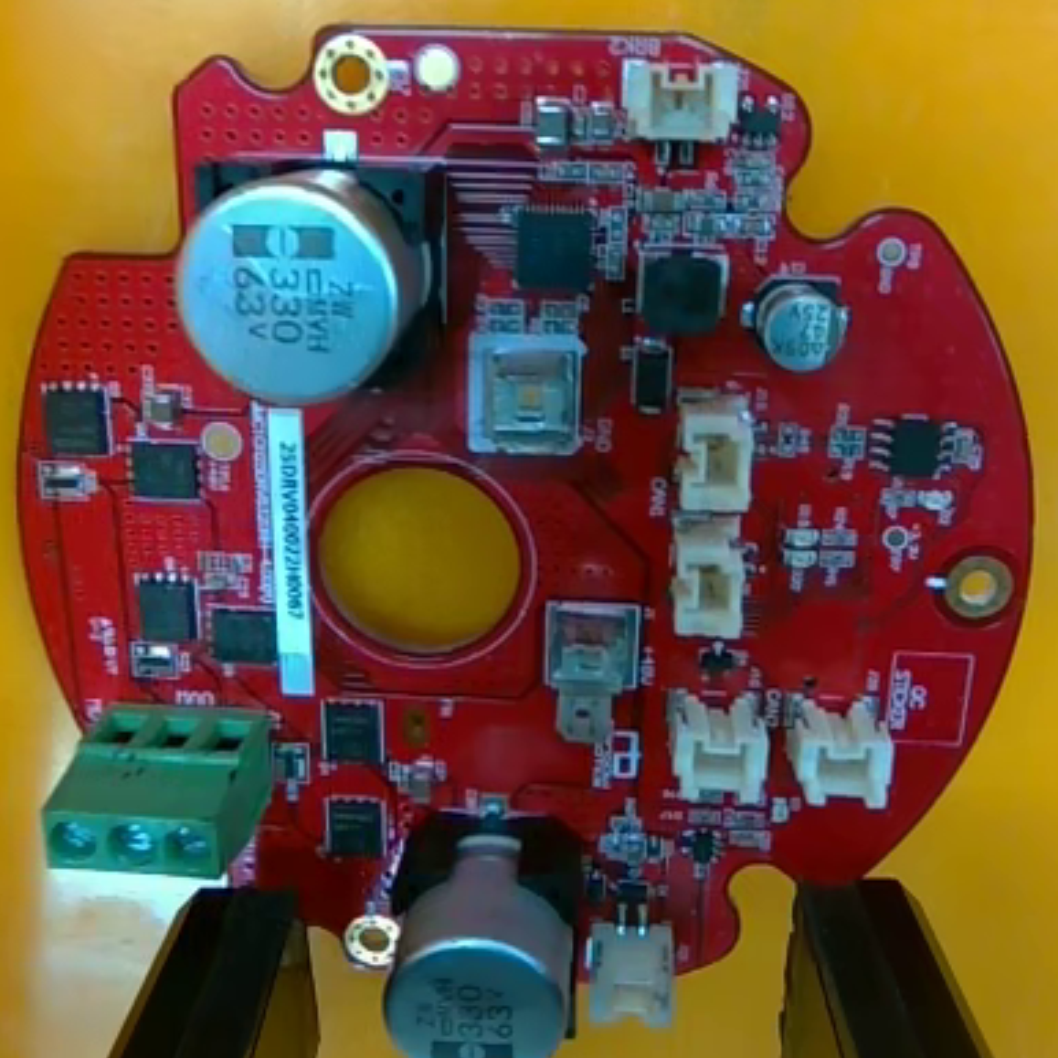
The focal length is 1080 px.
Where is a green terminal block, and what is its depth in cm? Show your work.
Location: (160, 793)
Endpoints: (58, 783), (269, 799)
Size in pixels = √((269 - 58)² + (799 - 783)²) = 212 px
Real size ≈ 1.8 cm
Depth = focal length × real size / size in pixels = 1080 × 1.8 / 212 = 9.2 cm
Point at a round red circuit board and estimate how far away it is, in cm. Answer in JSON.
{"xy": [519, 519], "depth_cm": 9.5}
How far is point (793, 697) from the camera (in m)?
0.098
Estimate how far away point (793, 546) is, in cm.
9.4
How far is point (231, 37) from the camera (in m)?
0.091
